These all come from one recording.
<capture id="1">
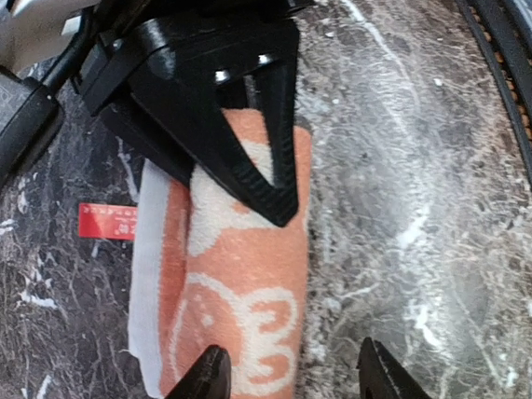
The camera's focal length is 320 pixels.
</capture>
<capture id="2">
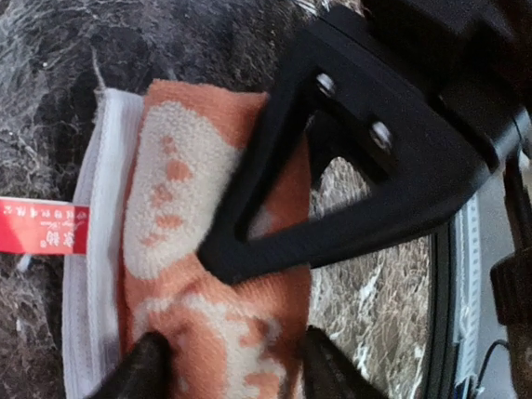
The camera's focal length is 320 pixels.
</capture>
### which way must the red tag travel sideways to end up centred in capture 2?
Right.

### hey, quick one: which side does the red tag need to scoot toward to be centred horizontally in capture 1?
Right.

